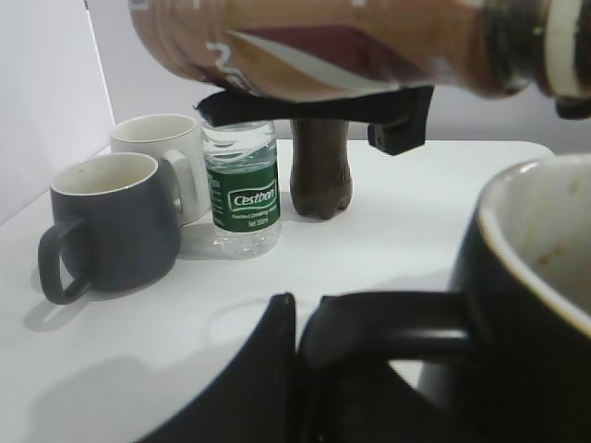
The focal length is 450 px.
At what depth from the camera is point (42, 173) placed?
0.51 meters

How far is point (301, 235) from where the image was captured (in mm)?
406

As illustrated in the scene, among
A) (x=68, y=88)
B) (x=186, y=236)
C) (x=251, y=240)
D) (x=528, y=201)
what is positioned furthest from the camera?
(x=68, y=88)

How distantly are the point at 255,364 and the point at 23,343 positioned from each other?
28.6 cm

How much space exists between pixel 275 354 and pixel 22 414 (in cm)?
24.0

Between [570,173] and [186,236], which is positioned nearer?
[570,173]

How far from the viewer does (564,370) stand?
0.07m

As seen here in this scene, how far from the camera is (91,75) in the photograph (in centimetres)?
60.3

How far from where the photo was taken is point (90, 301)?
0.34 m

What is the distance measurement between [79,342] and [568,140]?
621mm

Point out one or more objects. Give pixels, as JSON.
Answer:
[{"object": "bottle", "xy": [352, 46]}]

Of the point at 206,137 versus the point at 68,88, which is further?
the point at 68,88

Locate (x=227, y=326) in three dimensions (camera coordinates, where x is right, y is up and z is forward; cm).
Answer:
(-4.6, -8.2, 30.9)

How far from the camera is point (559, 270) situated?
0.402ft

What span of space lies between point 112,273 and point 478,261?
0.30 meters

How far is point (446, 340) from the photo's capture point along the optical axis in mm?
75

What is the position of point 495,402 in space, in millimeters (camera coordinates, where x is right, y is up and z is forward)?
(34, -34, 78)

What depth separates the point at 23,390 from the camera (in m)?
0.27
